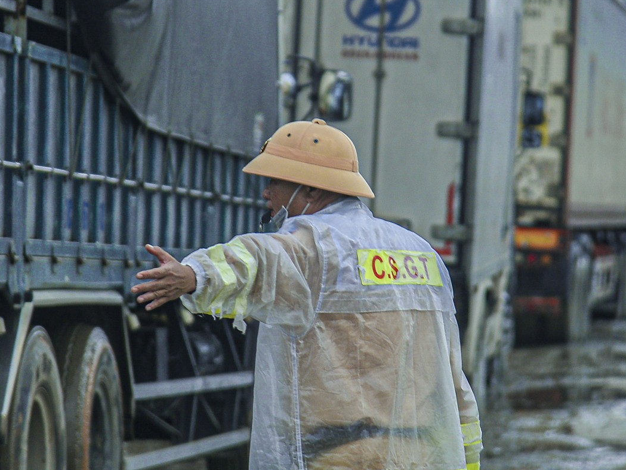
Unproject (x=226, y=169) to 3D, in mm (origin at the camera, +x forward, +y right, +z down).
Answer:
(7966, -479, -360)

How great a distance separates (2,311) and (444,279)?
6.47 ft

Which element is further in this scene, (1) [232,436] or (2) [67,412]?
(1) [232,436]

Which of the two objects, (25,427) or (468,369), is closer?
(25,427)

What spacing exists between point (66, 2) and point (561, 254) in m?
11.6

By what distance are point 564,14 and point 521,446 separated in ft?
24.0

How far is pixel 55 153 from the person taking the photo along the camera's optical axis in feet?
18.3

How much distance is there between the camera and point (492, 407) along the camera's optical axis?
1223 cm

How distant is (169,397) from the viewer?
7268mm

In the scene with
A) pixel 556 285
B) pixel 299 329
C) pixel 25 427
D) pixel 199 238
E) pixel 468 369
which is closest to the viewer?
pixel 299 329

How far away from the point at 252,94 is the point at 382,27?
109 inches

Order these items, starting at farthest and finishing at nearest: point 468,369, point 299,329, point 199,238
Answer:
point 468,369, point 199,238, point 299,329

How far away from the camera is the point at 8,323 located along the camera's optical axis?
5.16 metres

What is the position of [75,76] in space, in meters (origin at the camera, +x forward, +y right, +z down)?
(5.74, -0.95, -0.63)

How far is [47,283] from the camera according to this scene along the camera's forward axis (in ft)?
18.0

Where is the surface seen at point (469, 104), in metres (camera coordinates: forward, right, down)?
(10.62, 1.16, -0.96)

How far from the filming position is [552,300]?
55.4 ft

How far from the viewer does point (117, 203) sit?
247 inches

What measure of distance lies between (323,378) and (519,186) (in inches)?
523

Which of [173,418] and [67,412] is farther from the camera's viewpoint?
[173,418]

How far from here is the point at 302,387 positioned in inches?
137

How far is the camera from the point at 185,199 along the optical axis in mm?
7279

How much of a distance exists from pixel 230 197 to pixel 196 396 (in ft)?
3.76
